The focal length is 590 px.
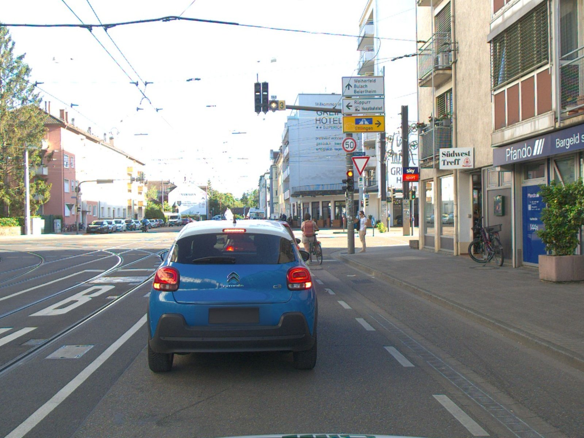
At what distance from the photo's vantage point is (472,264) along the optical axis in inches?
619

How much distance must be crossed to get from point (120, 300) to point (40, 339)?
3.34m

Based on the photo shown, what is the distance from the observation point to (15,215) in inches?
2695

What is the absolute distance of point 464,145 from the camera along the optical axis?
18.4 metres

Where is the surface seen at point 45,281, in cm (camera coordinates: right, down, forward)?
(-596, 144, 1434)

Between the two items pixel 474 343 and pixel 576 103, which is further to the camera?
pixel 576 103

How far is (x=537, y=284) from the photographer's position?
11.2 m

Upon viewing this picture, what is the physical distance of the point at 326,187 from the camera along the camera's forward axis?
74.2 meters

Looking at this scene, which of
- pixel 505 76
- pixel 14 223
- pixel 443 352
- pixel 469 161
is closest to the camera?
pixel 443 352

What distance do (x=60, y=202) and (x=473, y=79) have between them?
60.7 meters

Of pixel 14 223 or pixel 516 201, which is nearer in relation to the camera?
pixel 516 201

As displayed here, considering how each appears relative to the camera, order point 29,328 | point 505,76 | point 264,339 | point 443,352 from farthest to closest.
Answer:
point 505,76
point 29,328
point 443,352
point 264,339

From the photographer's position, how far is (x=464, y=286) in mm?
11488

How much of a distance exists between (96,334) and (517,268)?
10.3 meters

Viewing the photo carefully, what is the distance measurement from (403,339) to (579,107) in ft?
20.1

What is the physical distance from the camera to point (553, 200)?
11.5 m

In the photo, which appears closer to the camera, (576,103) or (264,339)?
(264,339)

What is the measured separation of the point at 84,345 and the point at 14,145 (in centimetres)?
5550

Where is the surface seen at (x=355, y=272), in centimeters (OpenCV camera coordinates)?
(180, 143, 1666)

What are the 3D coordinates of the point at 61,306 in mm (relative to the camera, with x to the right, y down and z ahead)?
(-4016, 1449, 10324)

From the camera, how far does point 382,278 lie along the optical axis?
1484 centimetres

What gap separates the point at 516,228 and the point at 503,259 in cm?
84

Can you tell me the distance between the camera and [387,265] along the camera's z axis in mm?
16983
